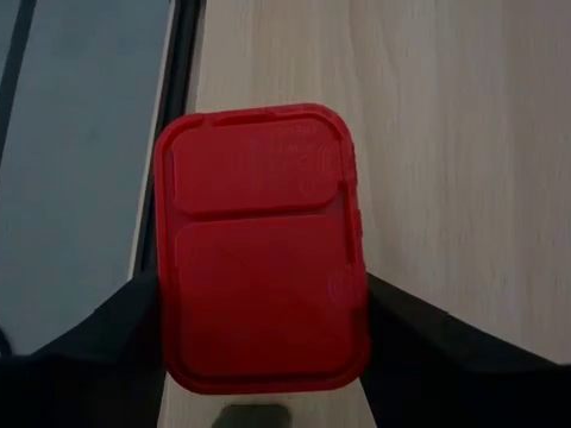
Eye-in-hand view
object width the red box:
4.4cm.
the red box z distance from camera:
8.3cm.
